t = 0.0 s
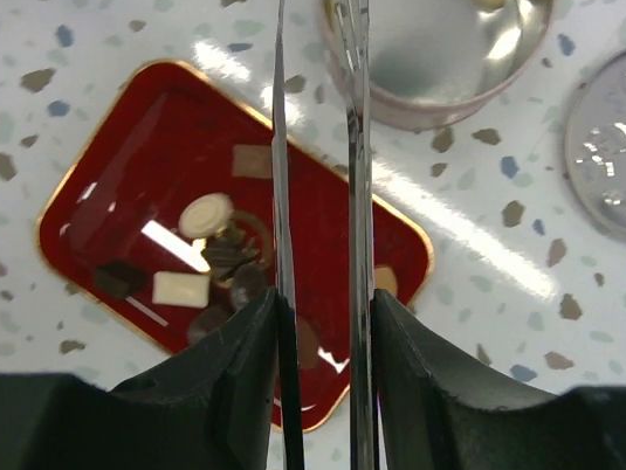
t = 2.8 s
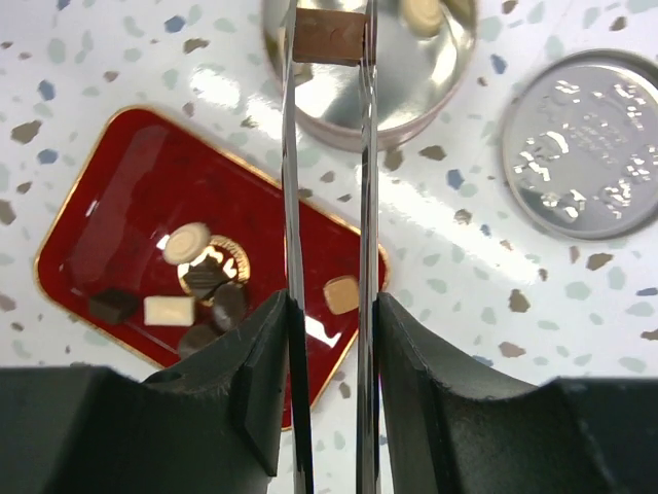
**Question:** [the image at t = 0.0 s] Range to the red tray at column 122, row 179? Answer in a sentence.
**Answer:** It's about 33.0 cm away.

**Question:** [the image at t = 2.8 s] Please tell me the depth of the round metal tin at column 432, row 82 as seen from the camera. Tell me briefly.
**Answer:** Roughly 30.5 cm.

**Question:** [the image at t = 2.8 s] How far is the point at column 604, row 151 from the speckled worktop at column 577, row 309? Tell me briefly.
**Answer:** About 12.3 cm.

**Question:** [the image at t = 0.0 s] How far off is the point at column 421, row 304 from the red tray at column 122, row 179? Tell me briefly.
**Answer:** Roughly 22.9 cm.

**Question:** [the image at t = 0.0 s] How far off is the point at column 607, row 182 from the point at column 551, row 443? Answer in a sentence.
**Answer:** They're about 33.0 cm apart.

